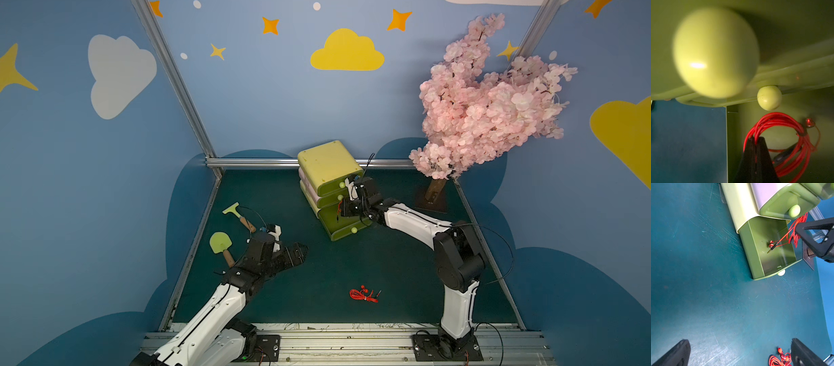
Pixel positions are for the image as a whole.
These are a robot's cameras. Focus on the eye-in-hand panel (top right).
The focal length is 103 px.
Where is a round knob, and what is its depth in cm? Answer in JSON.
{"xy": [769, 97], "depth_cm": 8.9}
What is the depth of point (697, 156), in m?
0.249
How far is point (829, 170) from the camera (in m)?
0.148
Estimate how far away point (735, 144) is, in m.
0.191
